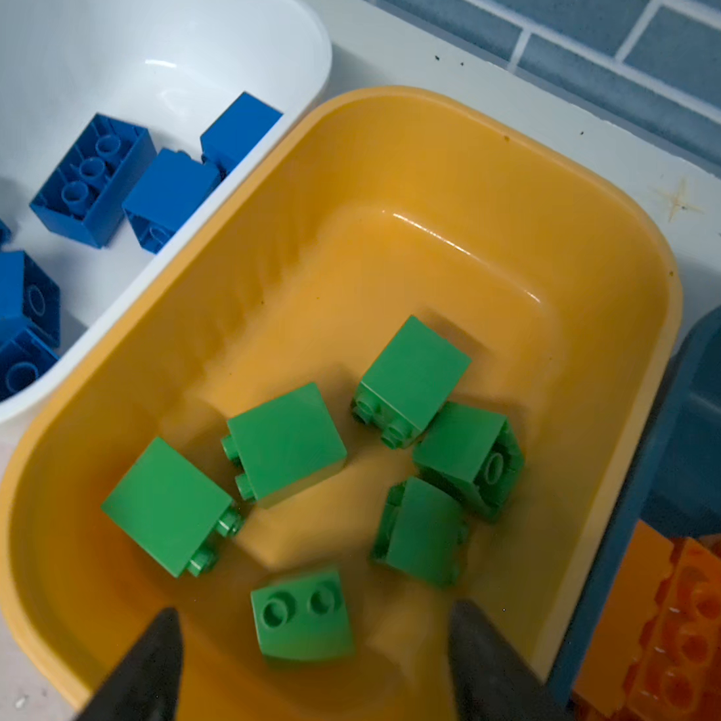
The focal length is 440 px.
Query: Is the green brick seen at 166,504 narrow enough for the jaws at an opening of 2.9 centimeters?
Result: nope
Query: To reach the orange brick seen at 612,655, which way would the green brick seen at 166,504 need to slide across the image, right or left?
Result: right
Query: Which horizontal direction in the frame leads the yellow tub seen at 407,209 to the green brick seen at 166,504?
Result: left
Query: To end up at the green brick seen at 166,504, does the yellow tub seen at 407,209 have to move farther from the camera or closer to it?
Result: closer
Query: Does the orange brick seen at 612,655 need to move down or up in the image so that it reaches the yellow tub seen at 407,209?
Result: up
